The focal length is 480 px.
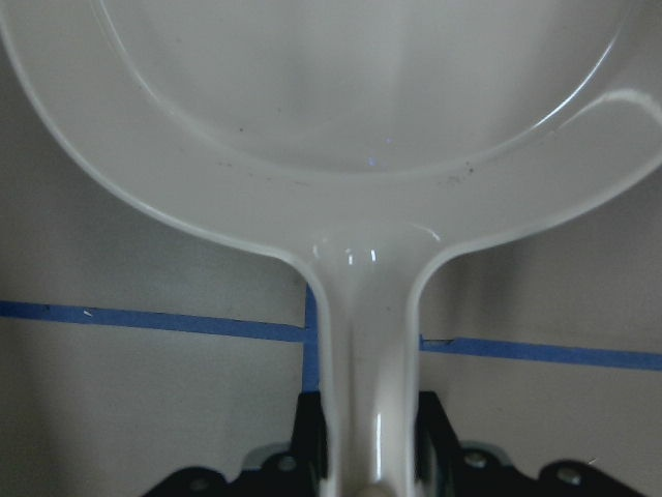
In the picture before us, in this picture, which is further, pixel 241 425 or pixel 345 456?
pixel 241 425

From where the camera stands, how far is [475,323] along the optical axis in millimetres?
232

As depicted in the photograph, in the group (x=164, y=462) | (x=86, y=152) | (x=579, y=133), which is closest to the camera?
(x=86, y=152)

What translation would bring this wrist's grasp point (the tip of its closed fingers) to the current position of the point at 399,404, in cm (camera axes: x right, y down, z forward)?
(0.8, -1.1, -1.6)

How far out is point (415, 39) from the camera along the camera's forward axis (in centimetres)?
17.8

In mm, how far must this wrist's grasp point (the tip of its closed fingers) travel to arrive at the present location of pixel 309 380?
95

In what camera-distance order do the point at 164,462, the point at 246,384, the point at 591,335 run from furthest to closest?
1. the point at 164,462
2. the point at 246,384
3. the point at 591,335

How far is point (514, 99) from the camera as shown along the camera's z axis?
17.9 centimetres

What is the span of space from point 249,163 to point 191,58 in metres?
0.044

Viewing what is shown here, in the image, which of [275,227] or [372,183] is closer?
[275,227]

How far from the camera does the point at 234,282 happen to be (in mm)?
232

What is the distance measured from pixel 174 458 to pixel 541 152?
0.832 feet

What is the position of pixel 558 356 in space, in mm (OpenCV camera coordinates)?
(111, 53, 236)

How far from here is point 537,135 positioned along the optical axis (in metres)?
0.177

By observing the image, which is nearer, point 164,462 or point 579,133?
point 579,133

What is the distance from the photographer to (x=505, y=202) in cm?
15.5

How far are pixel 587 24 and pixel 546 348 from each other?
0.145 m

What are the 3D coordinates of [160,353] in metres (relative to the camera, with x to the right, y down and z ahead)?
(-0.090, 0.054, 0.251)

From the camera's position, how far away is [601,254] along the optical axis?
21.5 centimetres

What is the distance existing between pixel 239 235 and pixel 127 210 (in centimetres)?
10.0

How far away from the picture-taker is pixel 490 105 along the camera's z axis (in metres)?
0.181

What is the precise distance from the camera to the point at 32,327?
0.251m

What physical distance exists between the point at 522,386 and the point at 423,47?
0.563ft

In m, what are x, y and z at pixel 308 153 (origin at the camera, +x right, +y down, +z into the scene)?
(-0.009, -0.038, 0.190)

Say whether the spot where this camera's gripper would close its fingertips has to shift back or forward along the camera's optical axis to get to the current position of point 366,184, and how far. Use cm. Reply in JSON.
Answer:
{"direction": "forward", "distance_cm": 2.5}

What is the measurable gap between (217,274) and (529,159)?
0.146 metres

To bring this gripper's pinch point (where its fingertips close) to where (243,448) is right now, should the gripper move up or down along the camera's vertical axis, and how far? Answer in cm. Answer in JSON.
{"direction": "down", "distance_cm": 5.6}
